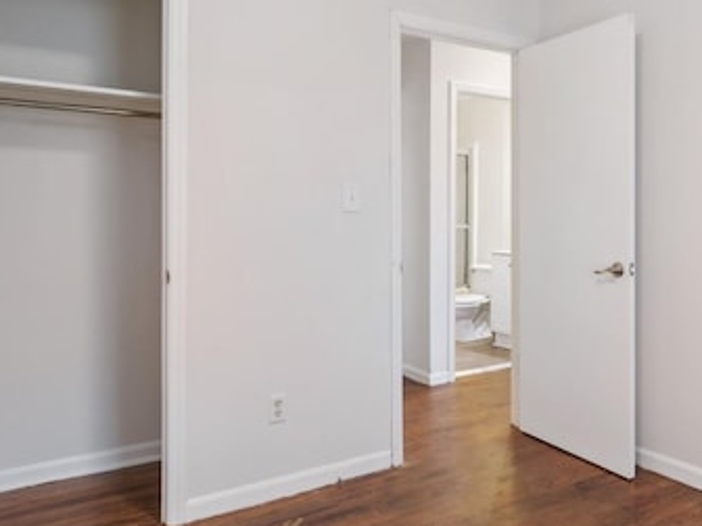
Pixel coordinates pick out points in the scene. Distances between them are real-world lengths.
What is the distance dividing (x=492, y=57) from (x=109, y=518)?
3.53 meters

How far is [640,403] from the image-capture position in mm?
2852

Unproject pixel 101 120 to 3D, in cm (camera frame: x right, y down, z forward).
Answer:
(-108, -64, 305)

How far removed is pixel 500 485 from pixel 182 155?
1833 millimetres

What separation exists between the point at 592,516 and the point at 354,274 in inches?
53.2

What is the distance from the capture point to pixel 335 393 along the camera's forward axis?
290cm

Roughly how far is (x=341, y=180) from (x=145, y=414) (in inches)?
56.4

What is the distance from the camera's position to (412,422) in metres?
3.60

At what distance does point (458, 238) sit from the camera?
6.38 m

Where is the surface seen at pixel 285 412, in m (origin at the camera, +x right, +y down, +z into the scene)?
(-0.25, 0.60, 2.79)

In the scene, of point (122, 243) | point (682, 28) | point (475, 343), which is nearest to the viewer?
point (682, 28)

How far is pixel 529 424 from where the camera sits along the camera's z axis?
10.9ft

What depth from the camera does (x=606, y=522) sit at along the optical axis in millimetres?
2360

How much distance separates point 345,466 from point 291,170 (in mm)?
1283

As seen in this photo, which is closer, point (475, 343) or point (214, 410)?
point (214, 410)

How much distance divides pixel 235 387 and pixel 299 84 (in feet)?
4.05

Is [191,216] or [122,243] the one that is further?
[122,243]

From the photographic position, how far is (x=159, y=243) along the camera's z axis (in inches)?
127

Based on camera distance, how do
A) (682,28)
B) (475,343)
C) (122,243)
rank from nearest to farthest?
(682,28), (122,243), (475,343)

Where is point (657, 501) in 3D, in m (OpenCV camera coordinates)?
(1.21, 0.94, 2.50)

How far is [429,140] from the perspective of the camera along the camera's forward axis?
4.28 meters

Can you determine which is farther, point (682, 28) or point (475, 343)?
point (475, 343)

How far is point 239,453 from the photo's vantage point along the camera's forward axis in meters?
2.71
